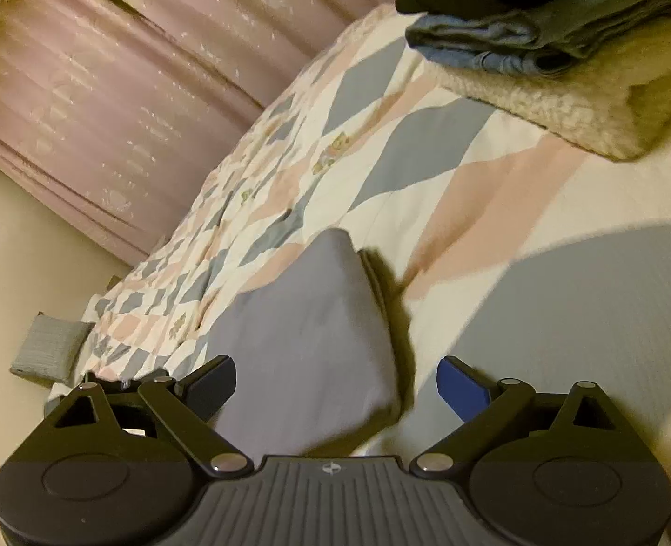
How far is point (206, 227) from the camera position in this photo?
0.935 m

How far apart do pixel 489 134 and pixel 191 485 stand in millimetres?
321

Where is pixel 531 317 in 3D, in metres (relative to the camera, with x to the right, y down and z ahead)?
(0.093, 0.020, 0.147)

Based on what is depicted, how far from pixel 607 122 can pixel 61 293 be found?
97.70 inches

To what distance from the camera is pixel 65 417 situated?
0.207 ft

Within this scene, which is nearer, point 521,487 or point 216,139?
point 521,487

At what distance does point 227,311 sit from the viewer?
15.24 inches

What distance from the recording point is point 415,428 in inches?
6.51

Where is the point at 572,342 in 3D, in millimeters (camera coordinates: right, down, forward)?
(103, 29, 124)

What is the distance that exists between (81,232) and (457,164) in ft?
8.904

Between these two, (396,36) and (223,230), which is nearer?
(396,36)

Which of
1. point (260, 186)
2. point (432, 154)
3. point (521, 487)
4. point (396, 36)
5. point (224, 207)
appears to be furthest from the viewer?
point (224, 207)

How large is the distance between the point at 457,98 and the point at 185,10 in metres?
1.853

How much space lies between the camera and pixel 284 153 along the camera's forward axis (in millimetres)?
775

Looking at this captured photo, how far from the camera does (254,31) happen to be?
152.0 centimetres

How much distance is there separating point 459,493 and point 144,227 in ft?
8.292

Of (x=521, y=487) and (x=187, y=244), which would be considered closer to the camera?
(x=521, y=487)

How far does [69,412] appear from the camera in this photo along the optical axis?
0.065 meters

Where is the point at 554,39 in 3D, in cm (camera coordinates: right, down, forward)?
(11.6, -12.5, 12.7)

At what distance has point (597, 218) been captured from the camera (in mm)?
144

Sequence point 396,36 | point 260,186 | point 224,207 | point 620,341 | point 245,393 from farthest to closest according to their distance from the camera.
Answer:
point 224,207
point 260,186
point 396,36
point 245,393
point 620,341

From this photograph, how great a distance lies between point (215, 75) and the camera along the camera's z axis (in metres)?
1.639

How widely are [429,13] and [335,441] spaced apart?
1.132 feet
